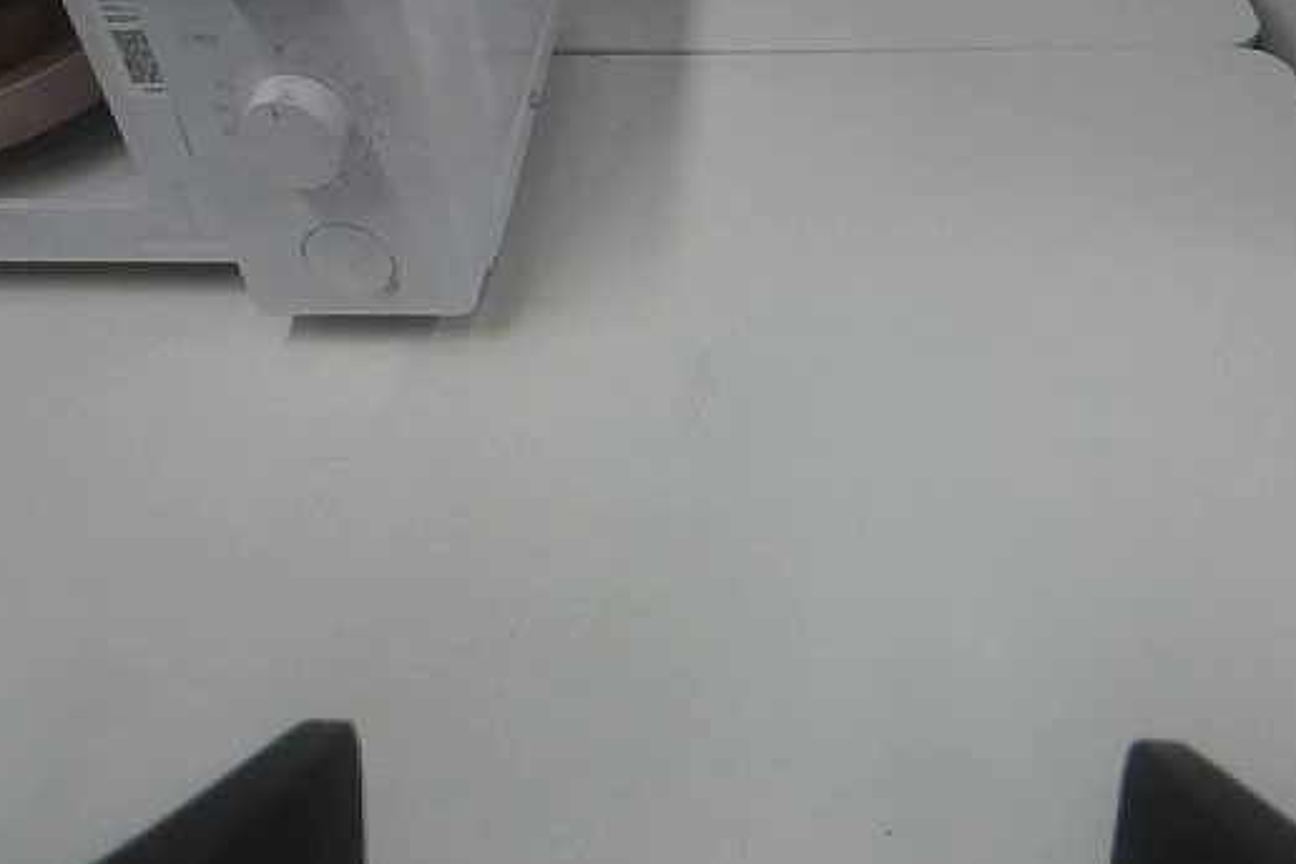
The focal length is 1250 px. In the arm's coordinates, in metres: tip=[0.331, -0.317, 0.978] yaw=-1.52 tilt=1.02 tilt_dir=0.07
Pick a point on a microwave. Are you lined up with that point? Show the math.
Microwave: at (428, 86)
Spot straight below the gripper: below the picture
Error right in the picture ≈ -0.115 m
Error up in the picture ≈ 0.346 m
Picture right, in the arm's axes = (cos(yaw), sin(yaw)) = (cos(-1.52), sin(-1.52)) = (0.051, -0.999)
Picture up, in the arm's axes = (-sin(yaw), cos(yaw)) = (0.999, 0.051)
Move = error right · picture right + error up · picture up = -0.115 · (0.051, -0.999) + 0.346 · (0.999, 0.051) = (0.340, 0.133) m
Target = tip + move = (0.331, -0.317) + (0.340, 0.133) = (0.671, -0.184) m
Distance to move = √(0.340² + 0.133²) = 0.365 m
Lined up (within 0.02 m)? 0.365 ≥ 0.02, so no
